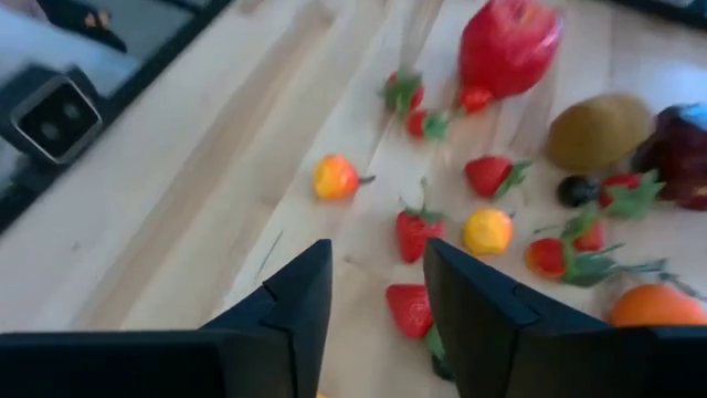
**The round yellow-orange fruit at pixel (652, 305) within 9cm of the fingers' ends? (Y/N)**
N

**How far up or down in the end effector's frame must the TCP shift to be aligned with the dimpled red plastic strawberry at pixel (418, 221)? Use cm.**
3.7cm down

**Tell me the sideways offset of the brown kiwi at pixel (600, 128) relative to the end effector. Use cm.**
16.8cm right

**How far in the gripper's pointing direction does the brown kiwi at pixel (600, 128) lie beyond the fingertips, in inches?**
6.3in

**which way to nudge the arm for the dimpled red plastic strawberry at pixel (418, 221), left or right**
Right

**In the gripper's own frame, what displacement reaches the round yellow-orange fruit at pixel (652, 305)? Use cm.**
16.6cm right, 7.6cm down, 7.7cm forward

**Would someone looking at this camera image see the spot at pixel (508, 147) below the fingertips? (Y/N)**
N

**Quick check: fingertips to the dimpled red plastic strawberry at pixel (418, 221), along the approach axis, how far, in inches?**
4.4in

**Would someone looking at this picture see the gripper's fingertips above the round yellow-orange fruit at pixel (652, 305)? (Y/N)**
Y

